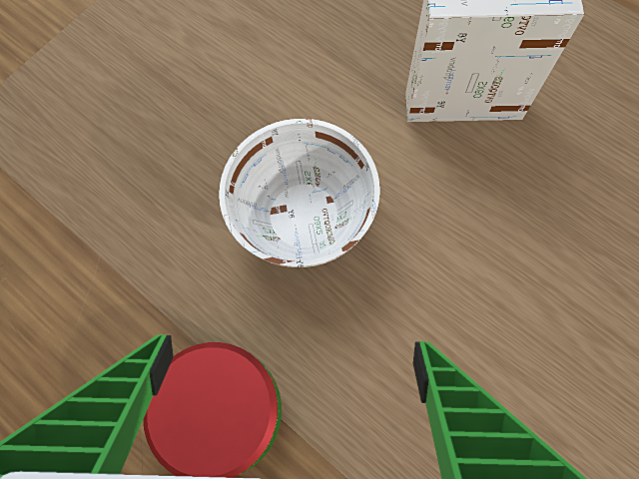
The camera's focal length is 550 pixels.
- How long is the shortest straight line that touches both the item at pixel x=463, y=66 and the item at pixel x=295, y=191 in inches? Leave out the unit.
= 2.5
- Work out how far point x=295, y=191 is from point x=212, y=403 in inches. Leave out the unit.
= 6.5
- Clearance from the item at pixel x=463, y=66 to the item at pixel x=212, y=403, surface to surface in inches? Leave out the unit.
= 8.6
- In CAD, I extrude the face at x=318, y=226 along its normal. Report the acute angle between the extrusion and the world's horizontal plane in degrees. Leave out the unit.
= 90
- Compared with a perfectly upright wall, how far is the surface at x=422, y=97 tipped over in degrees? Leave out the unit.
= 0
